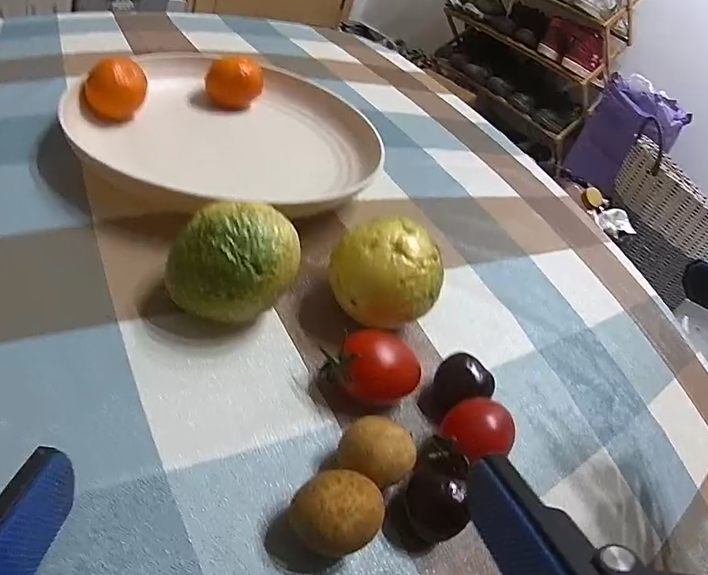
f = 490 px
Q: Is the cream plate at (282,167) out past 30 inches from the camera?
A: No.
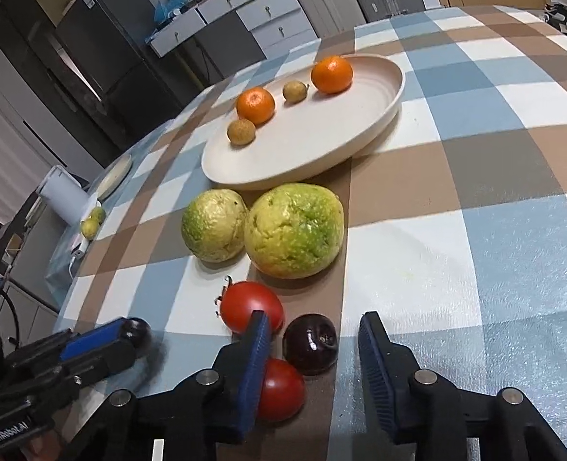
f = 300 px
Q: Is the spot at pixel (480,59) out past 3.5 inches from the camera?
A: Yes.
